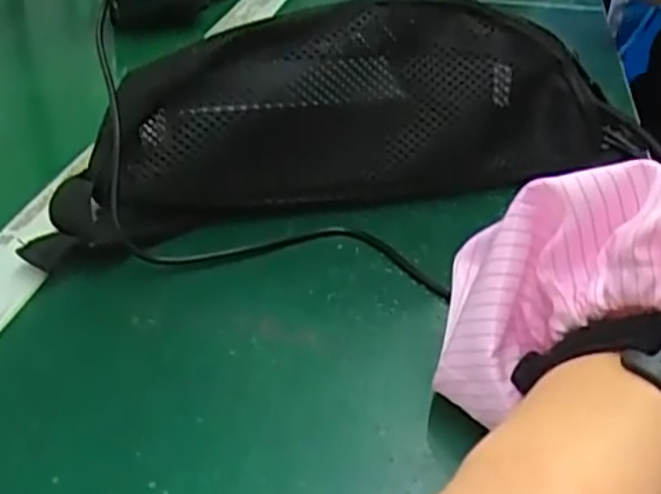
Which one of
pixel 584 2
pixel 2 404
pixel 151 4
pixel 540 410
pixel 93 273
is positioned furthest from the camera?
pixel 584 2

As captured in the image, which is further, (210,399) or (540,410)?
(210,399)

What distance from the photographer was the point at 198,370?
315mm

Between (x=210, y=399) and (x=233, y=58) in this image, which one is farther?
(x=233, y=58)

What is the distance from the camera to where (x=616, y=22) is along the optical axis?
776 mm

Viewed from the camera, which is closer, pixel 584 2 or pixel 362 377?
pixel 362 377

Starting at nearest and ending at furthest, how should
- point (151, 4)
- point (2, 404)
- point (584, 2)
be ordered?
point (2, 404) → point (151, 4) → point (584, 2)

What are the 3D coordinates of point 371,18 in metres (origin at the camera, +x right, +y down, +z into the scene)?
(0.021, -0.116, 0.392)

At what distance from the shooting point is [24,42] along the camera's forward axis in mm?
1106

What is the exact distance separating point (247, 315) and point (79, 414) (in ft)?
0.27

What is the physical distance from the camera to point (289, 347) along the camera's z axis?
0.33 metres

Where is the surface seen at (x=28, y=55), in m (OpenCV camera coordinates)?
(-0.431, -0.273, 1.118)

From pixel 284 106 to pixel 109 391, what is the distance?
166 mm

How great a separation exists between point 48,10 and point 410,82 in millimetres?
857

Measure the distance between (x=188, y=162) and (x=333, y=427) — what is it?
163 mm

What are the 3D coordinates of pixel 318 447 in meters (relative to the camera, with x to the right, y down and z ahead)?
(-0.005, 0.073, 0.283)

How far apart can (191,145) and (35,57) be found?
2.763ft

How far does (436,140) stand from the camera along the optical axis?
0.42 metres

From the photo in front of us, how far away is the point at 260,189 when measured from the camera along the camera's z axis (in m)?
0.40

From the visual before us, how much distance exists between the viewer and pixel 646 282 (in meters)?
0.25

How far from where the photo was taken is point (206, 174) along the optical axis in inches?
15.42

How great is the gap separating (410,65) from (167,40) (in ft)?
1.14

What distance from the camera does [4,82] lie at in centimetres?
115.9
